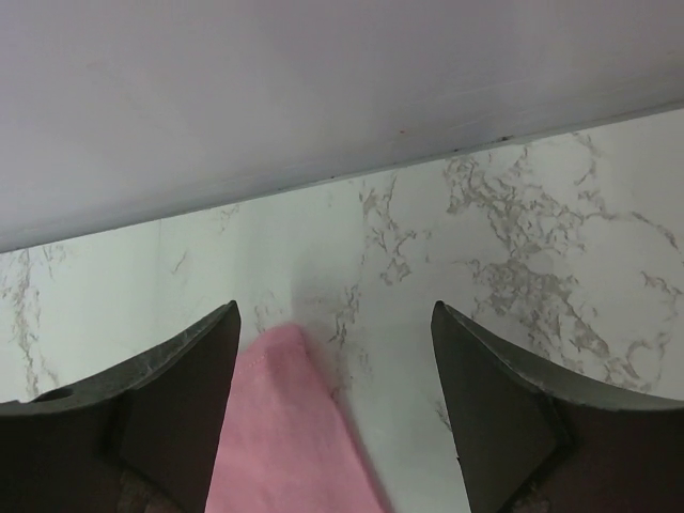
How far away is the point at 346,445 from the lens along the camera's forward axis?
0.524 feet

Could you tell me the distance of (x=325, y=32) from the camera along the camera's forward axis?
0.120 m

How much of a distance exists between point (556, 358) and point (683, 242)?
5.6 centimetres

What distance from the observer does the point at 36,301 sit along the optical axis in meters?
0.236

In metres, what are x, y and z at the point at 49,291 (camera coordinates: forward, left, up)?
(0.234, 0.164, -0.019)

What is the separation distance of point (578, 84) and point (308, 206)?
4.49 inches

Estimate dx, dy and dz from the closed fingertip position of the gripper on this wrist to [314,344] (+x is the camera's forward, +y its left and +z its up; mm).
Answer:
(24, 9, -15)

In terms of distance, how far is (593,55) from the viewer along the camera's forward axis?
0.441 feet

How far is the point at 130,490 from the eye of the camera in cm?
7.4

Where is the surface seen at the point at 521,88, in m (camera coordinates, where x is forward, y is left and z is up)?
(0.148, -0.065, 0.060)

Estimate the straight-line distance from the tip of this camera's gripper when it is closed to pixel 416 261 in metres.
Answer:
0.041

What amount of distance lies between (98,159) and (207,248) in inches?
2.35

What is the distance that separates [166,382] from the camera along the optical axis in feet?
0.289

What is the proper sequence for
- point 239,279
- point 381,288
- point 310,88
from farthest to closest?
point 239,279 → point 381,288 → point 310,88

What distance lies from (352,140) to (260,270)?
7.0cm

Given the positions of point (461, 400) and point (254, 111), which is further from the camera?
point (254, 111)

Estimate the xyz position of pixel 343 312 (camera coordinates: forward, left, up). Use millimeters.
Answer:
(172, -1, -23)

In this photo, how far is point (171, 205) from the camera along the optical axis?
0.217 metres

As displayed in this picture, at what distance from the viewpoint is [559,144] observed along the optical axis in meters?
0.157

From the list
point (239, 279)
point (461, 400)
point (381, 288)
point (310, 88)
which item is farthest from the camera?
point (239, 279)

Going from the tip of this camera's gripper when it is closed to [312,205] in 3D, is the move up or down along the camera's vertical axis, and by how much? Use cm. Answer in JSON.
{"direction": "up", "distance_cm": 4.4}

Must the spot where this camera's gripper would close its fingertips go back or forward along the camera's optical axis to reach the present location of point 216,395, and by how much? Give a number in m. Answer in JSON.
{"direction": "back", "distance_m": 0.026}

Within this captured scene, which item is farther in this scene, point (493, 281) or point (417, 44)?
point (493, 281)

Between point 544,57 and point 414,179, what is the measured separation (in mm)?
62

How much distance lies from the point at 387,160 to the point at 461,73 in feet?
0.175

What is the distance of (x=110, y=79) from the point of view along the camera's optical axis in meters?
0.132
